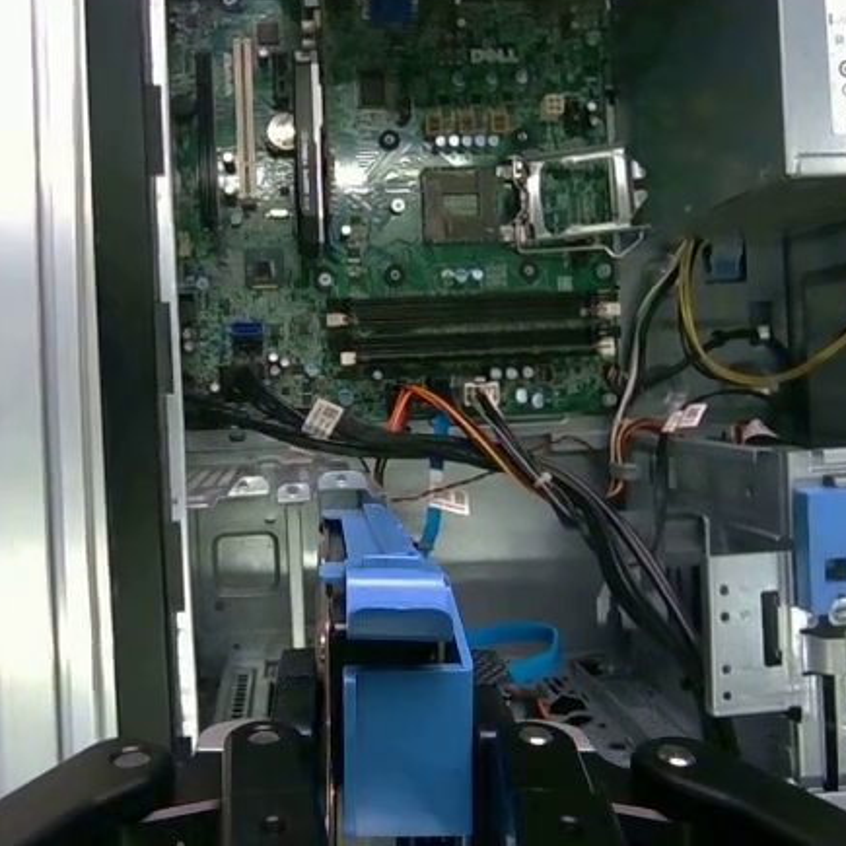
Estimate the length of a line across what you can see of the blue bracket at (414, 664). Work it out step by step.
Actual size: about 2.0 cm
Edge pixels: (343, 671), (471, 660)
Size in the image = sqrt((471 - 343)^2 + (671 - 660)^2) = 128 px
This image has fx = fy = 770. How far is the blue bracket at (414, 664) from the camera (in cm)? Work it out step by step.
Depth = focal length * actual size / size in the image = 770 * 2.0 / 128 = 12.0 cm
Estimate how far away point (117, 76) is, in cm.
26.5
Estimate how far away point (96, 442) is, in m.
0.43
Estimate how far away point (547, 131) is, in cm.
43.5
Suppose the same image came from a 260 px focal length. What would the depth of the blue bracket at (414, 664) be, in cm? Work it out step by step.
Depth = focal length * actual size / size in the image = 260 * 2.0 / 128 = 4.1 cm
